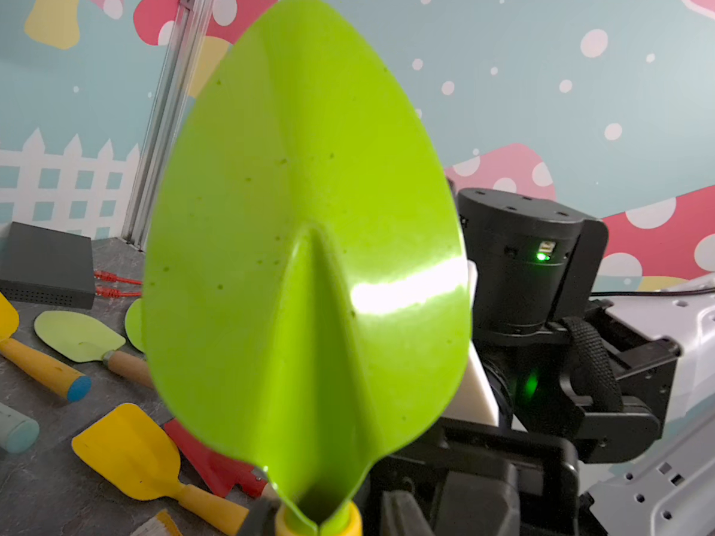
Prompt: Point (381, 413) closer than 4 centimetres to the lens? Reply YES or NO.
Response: NO

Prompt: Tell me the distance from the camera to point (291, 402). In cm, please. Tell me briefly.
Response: Close to 7 centimetres.

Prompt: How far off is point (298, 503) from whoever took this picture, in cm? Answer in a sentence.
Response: Point (298, 503) sits about 7 centimetres away.

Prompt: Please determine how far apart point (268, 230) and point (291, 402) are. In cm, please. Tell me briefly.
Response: Somewhere around 3 centimetres.

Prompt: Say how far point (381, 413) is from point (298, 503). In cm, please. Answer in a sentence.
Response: I'd say 2 centimetres.

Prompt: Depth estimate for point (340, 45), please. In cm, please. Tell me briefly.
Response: 8 centimetres or so.

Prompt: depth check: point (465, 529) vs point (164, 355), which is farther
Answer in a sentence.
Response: Point (465, 529) is deeper.

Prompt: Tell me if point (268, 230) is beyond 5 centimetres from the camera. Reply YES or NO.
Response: YES

